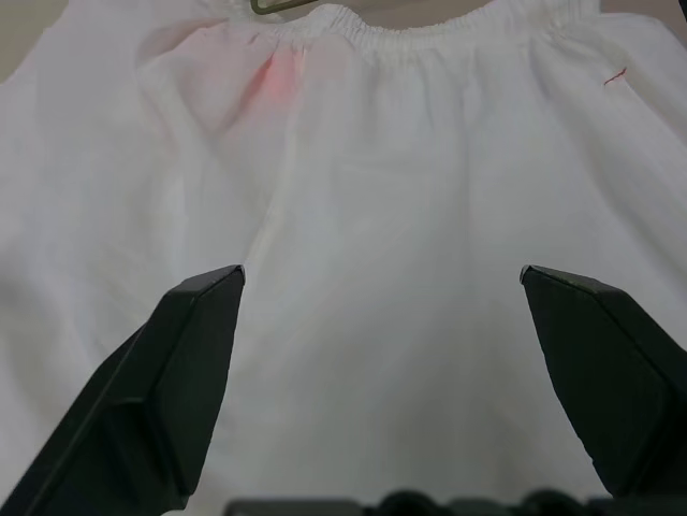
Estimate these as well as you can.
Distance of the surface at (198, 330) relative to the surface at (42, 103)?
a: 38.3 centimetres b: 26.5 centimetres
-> b
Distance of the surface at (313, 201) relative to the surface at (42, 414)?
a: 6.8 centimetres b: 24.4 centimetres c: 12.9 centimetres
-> c
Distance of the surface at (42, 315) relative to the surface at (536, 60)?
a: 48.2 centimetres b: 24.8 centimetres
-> b
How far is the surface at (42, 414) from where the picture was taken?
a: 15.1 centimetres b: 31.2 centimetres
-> a
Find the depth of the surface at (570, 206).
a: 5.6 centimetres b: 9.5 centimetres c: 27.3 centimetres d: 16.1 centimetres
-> d
